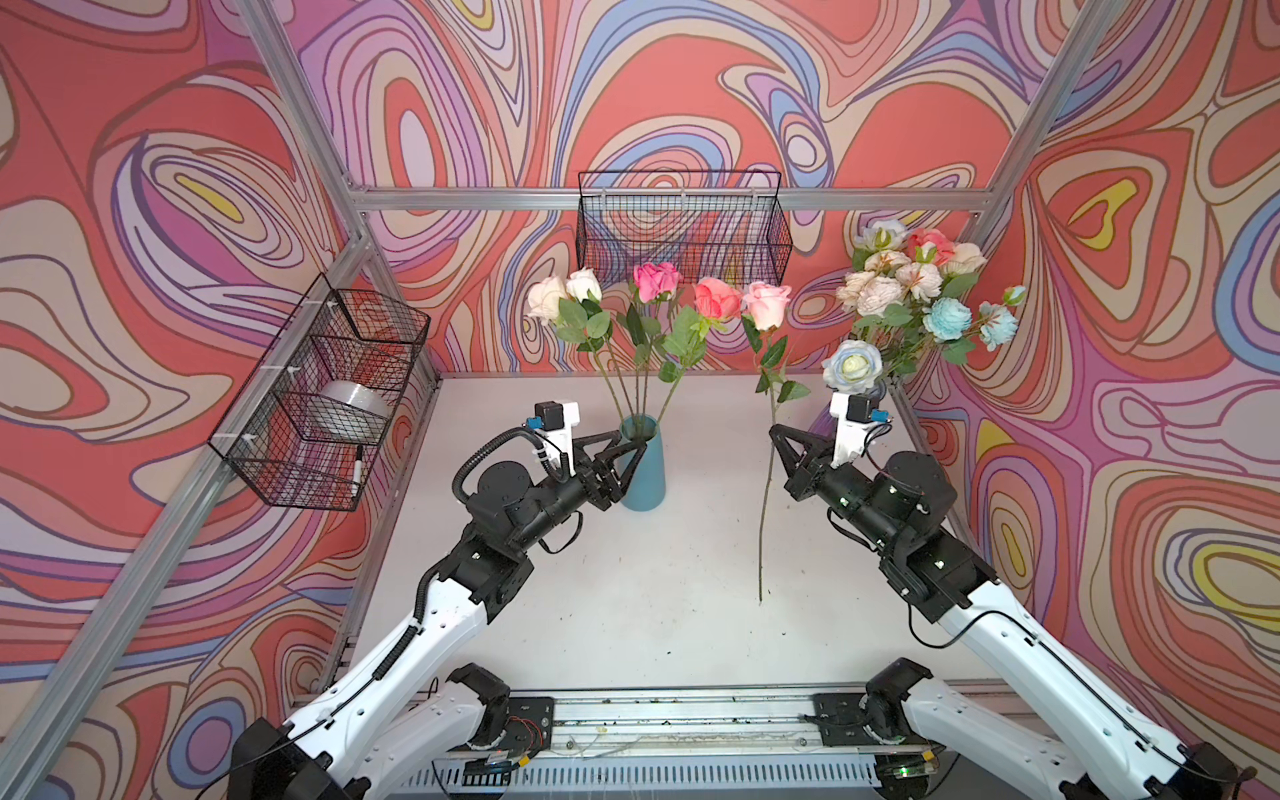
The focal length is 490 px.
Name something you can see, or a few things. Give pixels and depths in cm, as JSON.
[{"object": "small white pink rose spray", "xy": [570, 303], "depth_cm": 75.2}, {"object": "cream pink rose stem", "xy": [956, 269], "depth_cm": 83.3}, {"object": "teal peony flower stem", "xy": [949, 320], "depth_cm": 79.6}, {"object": "single white rosebud stem", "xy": [588, 319], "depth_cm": 76.1}, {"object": "silver tape roll", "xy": [365, 413], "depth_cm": 71.6}]
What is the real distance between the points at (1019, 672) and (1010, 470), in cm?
56.3
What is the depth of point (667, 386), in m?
0.780
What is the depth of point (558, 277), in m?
0.761
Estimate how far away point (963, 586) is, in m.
0.511
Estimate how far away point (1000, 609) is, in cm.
48.2
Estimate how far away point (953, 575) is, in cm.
51.3
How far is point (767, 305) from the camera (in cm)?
59.0
